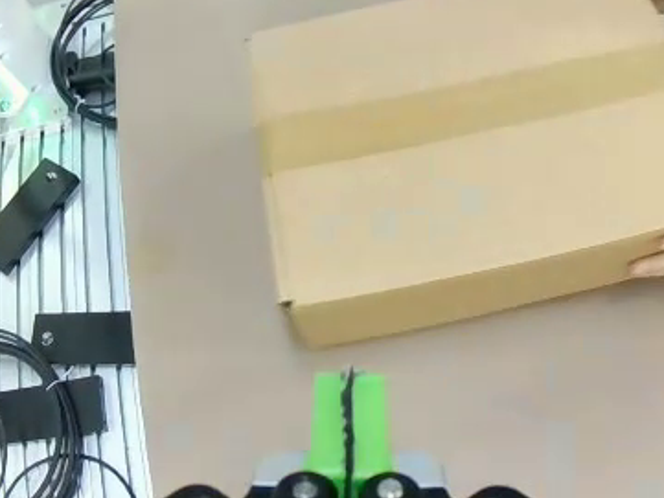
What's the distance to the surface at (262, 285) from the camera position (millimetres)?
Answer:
544 mm.
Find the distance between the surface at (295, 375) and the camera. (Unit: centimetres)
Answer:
51.1 cm.
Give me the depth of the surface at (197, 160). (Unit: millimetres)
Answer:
597 mm.
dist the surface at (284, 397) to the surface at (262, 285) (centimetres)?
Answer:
9.7 cm.
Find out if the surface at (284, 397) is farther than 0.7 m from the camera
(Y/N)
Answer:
N.
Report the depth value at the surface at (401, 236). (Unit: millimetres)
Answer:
438 mm.
